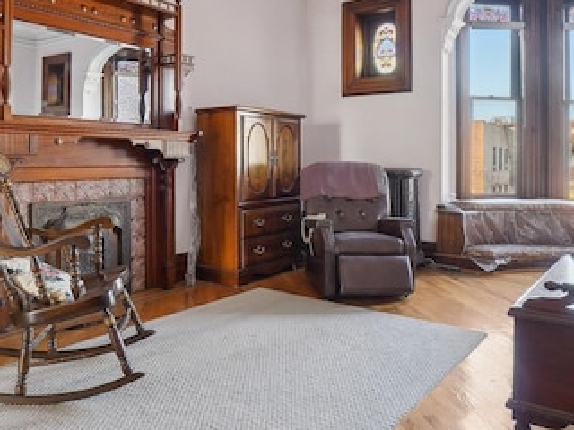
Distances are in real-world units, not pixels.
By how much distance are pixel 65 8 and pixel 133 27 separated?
538 millimetres

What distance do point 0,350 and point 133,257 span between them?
150 cm

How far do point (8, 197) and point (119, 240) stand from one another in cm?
124

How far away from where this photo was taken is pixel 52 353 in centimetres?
245

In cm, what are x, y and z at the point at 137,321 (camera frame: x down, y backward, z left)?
(56, -285, 80)

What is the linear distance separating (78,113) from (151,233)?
1.15 meters

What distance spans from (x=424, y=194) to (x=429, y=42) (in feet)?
5.12

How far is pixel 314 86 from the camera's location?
5.63m

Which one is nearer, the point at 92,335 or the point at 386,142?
the point at 92,335

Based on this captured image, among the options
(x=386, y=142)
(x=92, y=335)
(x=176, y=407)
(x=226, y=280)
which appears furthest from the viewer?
(x=386, y=142)

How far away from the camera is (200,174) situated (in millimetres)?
4528

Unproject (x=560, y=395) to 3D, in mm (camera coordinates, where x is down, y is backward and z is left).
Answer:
(607, -1785, -943)

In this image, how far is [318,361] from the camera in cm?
269

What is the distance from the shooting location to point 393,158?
17.1 ft

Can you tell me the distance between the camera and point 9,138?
9.64 feet

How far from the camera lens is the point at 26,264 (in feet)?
8.40

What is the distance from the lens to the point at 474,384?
2427mm

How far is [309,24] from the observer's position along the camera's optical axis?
560cm

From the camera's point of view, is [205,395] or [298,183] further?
[298,183]

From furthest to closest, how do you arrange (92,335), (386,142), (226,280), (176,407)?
(386,142), (226,280), (92,335), (176,407)

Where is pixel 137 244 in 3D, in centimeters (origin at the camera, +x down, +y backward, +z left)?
(21, -407, 117)

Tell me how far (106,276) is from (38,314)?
0.51 meters

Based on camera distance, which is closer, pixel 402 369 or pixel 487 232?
pixel 402 369
